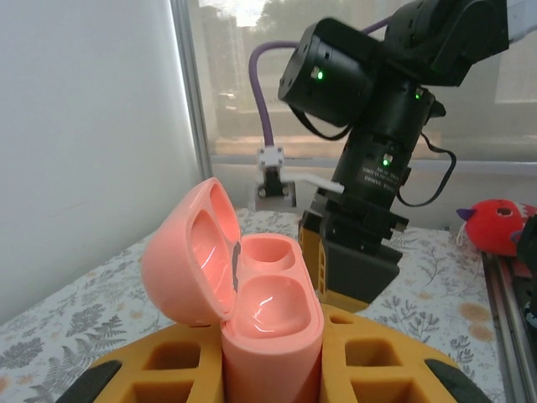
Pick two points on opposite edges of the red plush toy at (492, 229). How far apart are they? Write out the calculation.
Actual size ~ 9.5 cm
Edge pixels: (487, 252), (499, 200)
Size in pixels = sqrt((499 - 487)**2 + (252 - 200)**2) = 53 px
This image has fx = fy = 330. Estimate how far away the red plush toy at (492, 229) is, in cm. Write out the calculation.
Depth = focal length * actual size / size in pixels = 330 * 9.5 / 53 = 59.2 cm
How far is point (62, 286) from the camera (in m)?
0.667
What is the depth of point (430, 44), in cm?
24.3
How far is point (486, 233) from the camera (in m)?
0.563
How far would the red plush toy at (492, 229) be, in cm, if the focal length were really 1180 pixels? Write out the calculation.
Depth = focal length * actual size / size in pixels = 1180 * 9.5 / 53 = 211.5 cm
